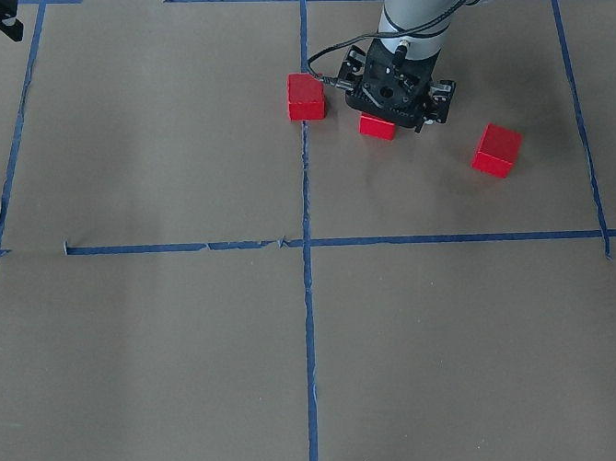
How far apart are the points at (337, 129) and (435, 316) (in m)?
0.291
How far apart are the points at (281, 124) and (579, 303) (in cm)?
46.6
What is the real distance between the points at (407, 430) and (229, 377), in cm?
22.0
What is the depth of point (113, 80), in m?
0.921
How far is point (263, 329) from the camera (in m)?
0.786
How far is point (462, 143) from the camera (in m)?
0.906
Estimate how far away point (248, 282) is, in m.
0.810
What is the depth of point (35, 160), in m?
0.865
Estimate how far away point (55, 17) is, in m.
0.962
